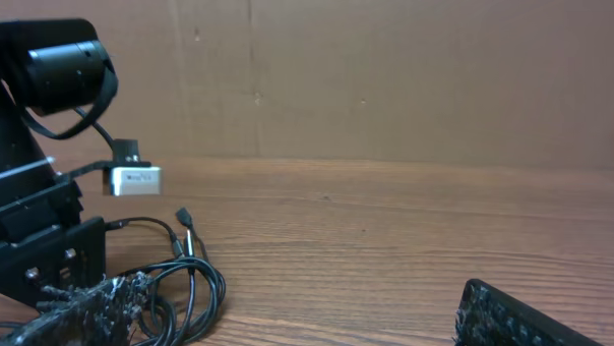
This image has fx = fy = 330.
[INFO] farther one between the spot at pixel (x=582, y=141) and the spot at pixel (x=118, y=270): the spot at pixel (x=582, y=141)
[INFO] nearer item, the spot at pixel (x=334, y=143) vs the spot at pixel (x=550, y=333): the spot at pixel (x=550, y=333)
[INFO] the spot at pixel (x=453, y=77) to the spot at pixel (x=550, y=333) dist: 55 cm
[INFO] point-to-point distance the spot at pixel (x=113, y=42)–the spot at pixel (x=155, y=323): 53 cm
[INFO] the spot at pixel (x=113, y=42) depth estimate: 59 cm
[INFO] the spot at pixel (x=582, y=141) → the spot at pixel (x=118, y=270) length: 72 cm
